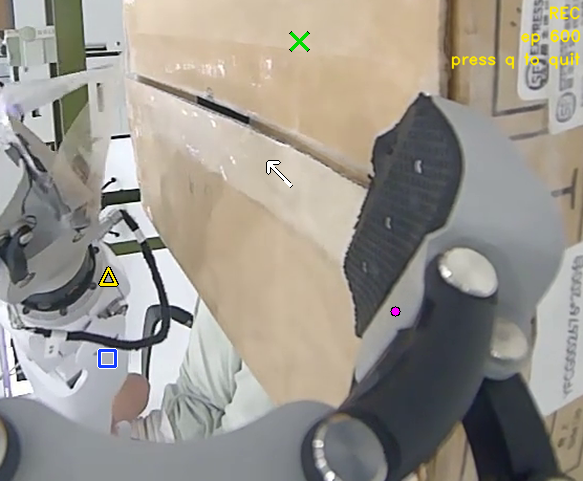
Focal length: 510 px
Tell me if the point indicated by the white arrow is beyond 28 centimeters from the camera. No.
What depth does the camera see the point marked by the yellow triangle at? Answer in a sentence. The point marked by the yellow triangle appears at a camera distance of 35.7 centimeters.
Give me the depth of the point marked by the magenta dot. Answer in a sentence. The camera is separated from the point marked by the magenta dot by 8.9 centimeters.
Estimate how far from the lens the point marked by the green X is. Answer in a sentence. Along the camera's viewing axis, the point marked by the green X is 14.1 centimeters out.
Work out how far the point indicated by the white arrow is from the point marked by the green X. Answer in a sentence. As the crow flies, the point indicated by the white arrow to the point marked by the green X is 5.2 centimeters.
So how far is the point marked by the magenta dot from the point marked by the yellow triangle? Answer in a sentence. Between the point marked by the magenta dot and the point marked by the yellow triangle, the distance is 30.6 centimeters.
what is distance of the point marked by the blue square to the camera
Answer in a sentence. The depth at the point marked by the blue square is 40.8 centimeters.
